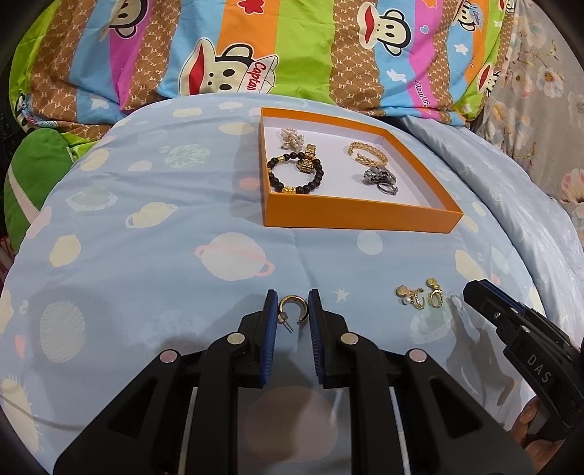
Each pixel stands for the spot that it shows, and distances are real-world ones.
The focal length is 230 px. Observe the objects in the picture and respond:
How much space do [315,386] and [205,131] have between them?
0.297 meters

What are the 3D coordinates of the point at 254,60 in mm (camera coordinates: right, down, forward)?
(-81, -390, 375)

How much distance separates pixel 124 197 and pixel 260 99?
0.344 metres

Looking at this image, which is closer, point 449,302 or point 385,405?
point 385,405

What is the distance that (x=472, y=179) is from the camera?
12.77 inches

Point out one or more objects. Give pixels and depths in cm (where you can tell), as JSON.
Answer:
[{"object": "striped cartoon blanket", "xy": [292, 48], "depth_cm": 38.0}, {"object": "gold chain", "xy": [367, 154]}, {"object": "gold hoop earring", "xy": [292, 307]}, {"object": "bead bracelet", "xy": [295, 175]}, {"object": "orange tray", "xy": [361, 216], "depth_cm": 16.9}, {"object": "blue planet-print sheet", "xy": [145, 238], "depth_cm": 13.9}]

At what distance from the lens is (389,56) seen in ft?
1.460

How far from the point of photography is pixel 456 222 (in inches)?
7.70

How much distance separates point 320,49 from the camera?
0.397m

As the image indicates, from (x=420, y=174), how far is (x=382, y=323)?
214mm

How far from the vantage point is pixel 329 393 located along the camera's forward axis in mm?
97

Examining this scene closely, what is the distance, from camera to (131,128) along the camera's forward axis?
245mm

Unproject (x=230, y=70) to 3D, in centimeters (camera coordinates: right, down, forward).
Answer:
(-13.2, -35.7, 37.0)

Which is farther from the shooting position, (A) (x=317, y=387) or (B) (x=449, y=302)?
(B) (x=449, y=302)

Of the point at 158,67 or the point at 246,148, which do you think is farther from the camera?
the point at 158,67

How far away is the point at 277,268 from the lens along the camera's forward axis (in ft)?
0.474

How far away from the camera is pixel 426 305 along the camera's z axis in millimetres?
144

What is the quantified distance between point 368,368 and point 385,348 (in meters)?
0.071
